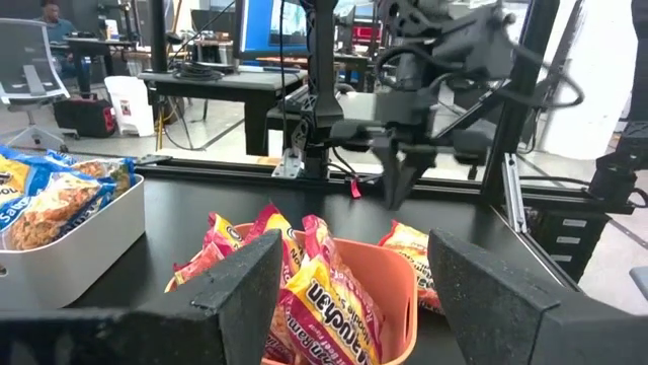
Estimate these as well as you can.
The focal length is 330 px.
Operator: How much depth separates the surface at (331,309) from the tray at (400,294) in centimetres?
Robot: About 8.5 cm.
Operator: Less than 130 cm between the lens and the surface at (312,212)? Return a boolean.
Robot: True
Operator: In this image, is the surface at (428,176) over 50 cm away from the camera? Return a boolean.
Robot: True
